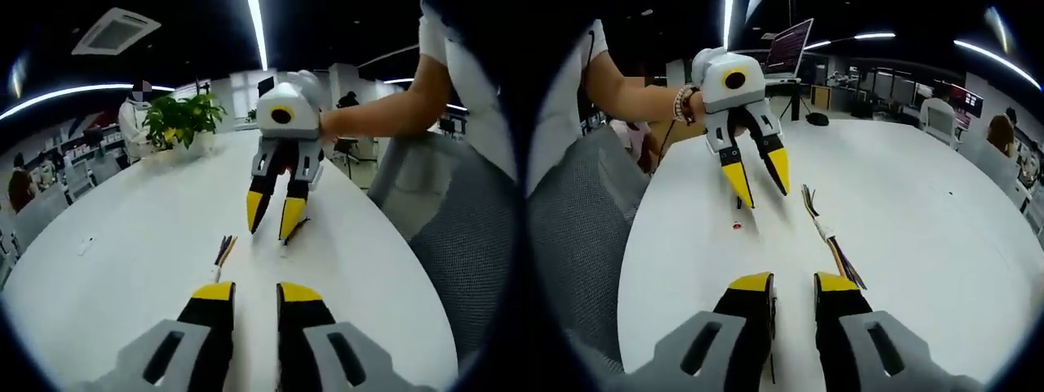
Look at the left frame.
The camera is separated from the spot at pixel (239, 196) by 35.2cm.
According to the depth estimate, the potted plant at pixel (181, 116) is 57.6cm from the camera.
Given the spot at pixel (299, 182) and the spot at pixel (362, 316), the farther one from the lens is the spot at pixel (299, 182).
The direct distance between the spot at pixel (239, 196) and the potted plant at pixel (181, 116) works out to 48.2cm.
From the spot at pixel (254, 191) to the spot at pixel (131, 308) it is 20.7cm.
